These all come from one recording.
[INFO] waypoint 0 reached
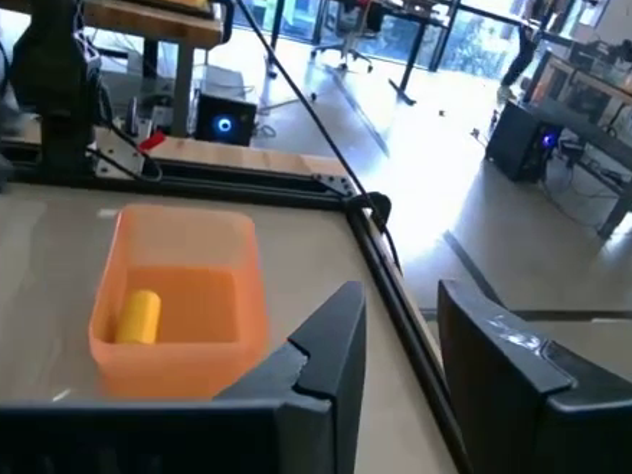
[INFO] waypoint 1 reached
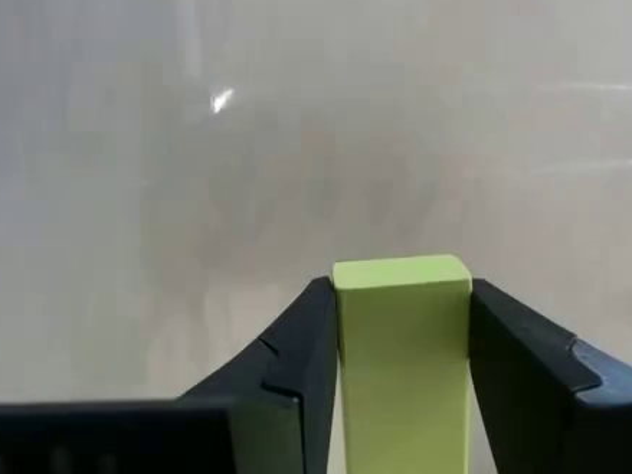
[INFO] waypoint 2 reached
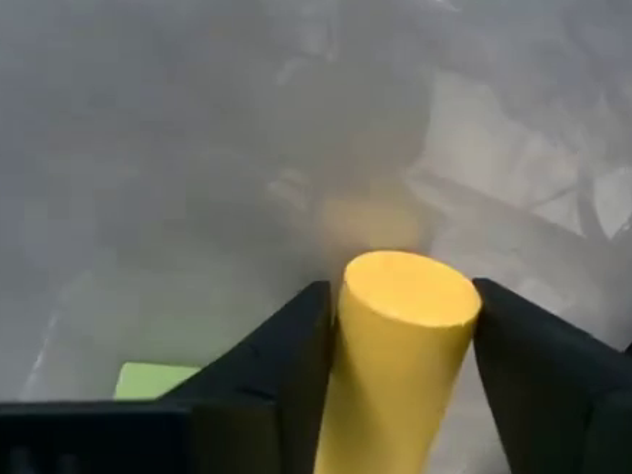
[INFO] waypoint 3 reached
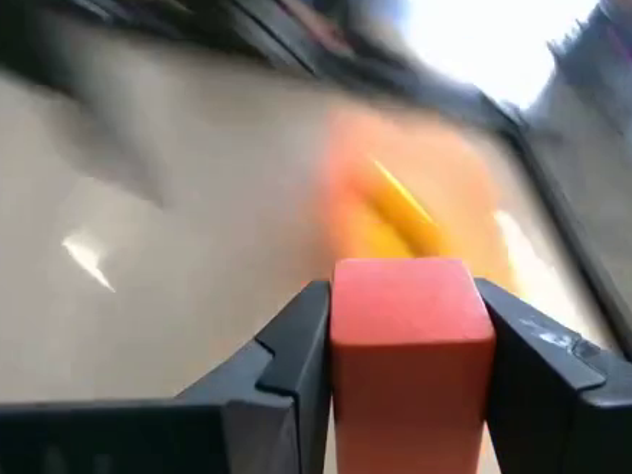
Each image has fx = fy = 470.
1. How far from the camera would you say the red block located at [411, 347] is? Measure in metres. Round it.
0.08 m
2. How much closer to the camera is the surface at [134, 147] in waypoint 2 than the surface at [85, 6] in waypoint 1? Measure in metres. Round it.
0.05 m
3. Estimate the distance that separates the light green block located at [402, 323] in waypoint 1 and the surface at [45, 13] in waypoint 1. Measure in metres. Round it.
0.14 m
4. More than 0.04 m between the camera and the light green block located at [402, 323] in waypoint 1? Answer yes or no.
yes
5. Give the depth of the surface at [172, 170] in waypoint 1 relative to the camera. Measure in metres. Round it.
0.15 m
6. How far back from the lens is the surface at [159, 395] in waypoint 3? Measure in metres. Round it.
0.26 m
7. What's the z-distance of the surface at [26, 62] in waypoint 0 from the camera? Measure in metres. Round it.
0.50 m
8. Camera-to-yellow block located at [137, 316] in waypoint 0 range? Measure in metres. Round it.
0.41 m
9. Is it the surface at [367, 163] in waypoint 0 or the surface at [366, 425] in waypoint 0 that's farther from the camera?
the surface at [367, 163] in waypoint 0
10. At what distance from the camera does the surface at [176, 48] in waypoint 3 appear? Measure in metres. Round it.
0.46 m
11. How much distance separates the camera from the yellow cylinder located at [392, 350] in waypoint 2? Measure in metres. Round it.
0.09 m
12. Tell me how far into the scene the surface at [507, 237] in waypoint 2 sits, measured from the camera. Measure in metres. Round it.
0.12 m
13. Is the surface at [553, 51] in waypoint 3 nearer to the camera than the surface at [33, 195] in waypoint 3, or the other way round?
the surface at [33, 195] in waypoint 3
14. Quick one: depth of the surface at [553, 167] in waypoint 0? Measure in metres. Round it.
3.42 m
